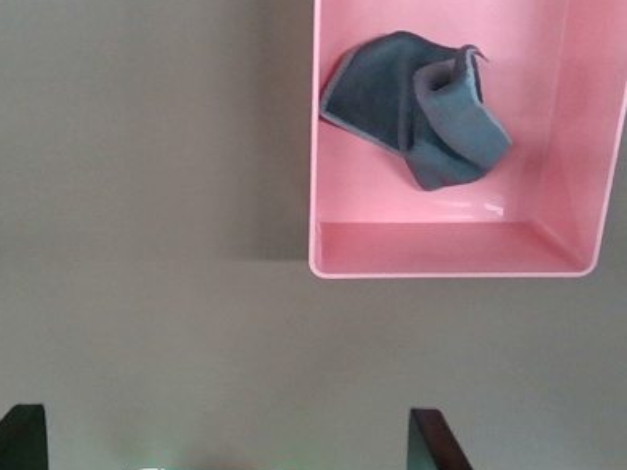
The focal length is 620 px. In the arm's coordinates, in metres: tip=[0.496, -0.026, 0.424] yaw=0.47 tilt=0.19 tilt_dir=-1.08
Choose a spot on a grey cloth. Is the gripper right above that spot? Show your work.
Grey cloth: at (403, 91)
Where the gripper would land: (255, 125)
Error right in the picture ≈ 0.131 m
Error up in the picture ≈ 0.033 m
Picture right, in the arm's axes = (cos(yaw), sin(yaw)) = (cos(0.47), sin(0.47)) = (0.892, 0.453)
Picture up, in the arm's axes = (-sin(yaw), cos(yaw)) = (-0.453, 0.892)
Move = error right * picture right + error up * picture up = 0.131 * (0.892, 0.453) + 0.033 * (-0.453, 0.892) = (0.102, 0.089) m
Goal = tip + move = (0.496, -0.026) + (0.102, 0.089) = (0.598, 0.063) m
Length of the move = sqrt(0.102^2 + 0.089^2) = 0.135 m
Lined up (within 0.02 m)? 0.135 >= 0.02, so no
